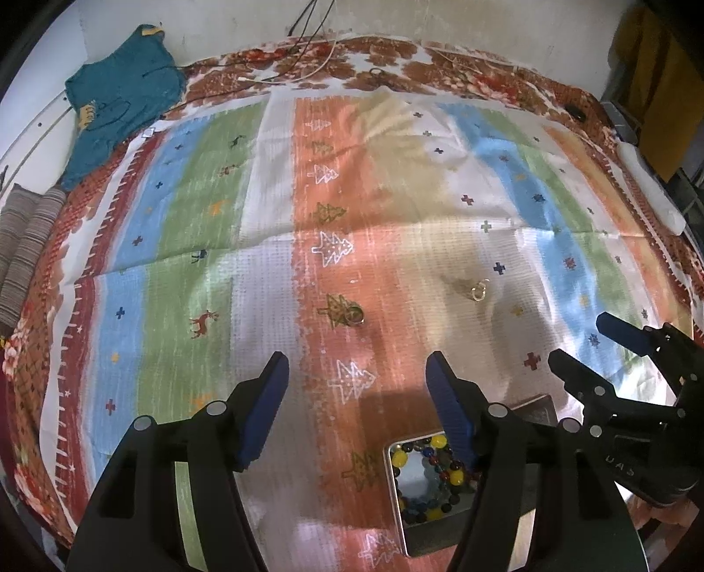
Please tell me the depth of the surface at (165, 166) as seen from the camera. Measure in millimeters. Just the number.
350
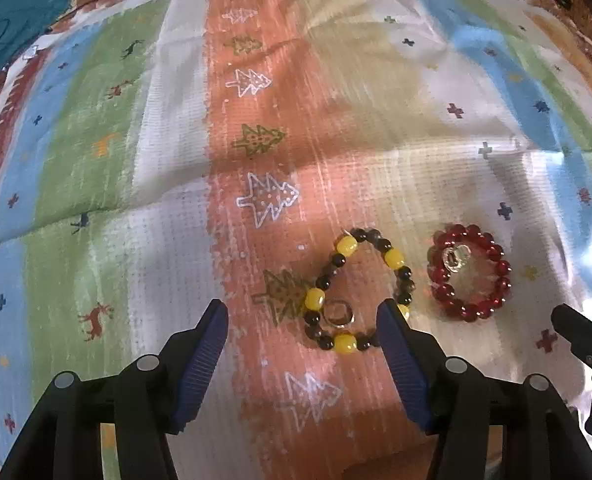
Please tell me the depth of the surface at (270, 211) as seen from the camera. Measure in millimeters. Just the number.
208
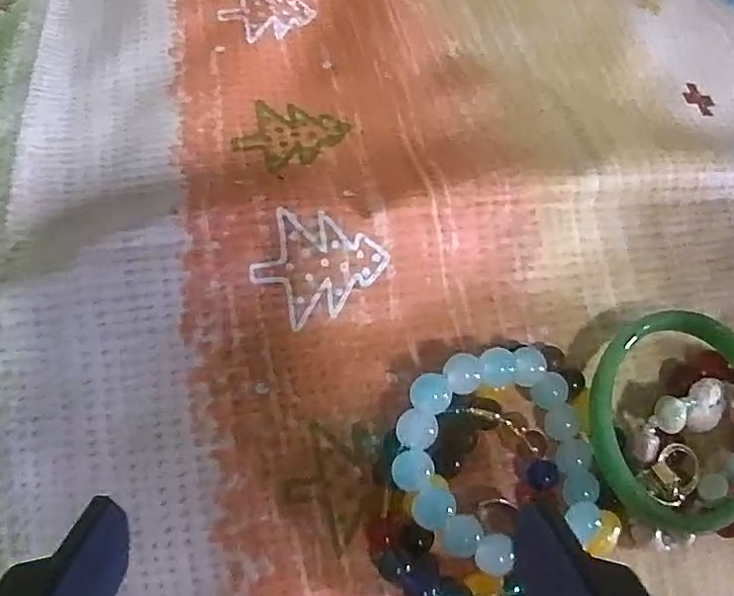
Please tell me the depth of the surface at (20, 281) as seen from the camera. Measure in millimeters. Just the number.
168
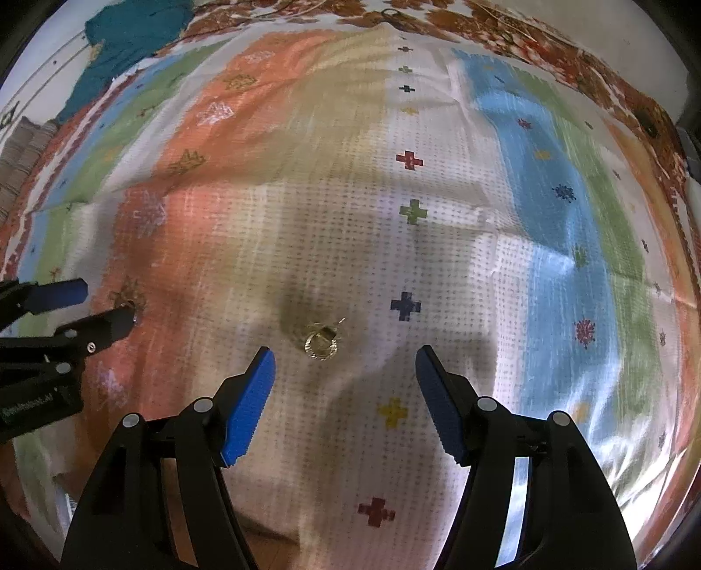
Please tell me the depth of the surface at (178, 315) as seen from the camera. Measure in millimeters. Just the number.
144
